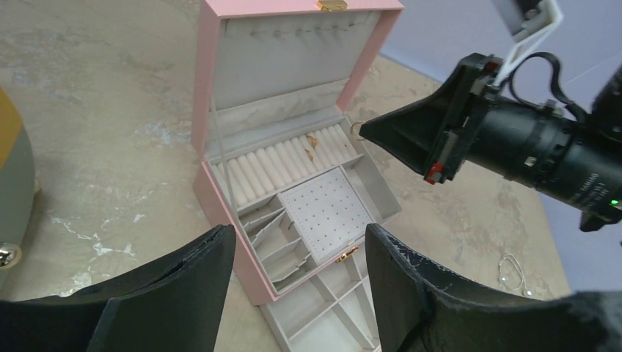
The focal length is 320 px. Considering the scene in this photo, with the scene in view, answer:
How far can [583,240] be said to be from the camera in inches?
28.56

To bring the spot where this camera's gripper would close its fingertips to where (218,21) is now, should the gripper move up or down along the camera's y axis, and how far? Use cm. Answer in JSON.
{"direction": "up", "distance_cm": 13.7}

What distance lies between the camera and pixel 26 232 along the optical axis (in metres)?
0.314

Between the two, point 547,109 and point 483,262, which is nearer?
point 547,109

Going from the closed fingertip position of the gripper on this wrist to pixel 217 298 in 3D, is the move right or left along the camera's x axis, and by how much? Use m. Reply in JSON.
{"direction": "left", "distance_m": 0.030}

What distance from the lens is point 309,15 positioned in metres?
0.294

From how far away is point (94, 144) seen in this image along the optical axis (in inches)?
14.76

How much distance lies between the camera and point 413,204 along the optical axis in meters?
0.584

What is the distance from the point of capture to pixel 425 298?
7.1 centimetres

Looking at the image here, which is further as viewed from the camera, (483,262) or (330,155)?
(483,262)

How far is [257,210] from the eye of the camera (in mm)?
365

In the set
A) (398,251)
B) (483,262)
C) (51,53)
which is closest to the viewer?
(398,251)

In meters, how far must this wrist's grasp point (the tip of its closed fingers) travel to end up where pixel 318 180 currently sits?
0.268

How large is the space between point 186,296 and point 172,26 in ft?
1.718

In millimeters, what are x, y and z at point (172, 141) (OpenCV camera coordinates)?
(-192, -51, 420)

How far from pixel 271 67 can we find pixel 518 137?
230 mm

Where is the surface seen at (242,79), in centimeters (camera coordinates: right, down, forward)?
(-7.2, -9.8, 31.0)

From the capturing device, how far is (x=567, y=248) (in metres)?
0.748

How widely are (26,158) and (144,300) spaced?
12.19 inches

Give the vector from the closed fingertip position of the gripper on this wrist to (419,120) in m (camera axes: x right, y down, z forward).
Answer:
(0.098, -0.076, 0.127)

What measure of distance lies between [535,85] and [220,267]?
1017 millimetres

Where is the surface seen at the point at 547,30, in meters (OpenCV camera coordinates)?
(0.146, -0.093, 0.196)

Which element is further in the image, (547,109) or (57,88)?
(57,88)

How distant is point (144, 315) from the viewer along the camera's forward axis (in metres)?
0.068

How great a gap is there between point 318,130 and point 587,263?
715mm

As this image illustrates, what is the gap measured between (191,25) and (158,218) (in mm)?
329

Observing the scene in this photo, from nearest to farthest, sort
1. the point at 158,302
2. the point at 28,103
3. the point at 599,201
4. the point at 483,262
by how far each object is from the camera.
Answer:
the point at 158,302
the point at 599,201
the point at 28,103
the point at 483,262
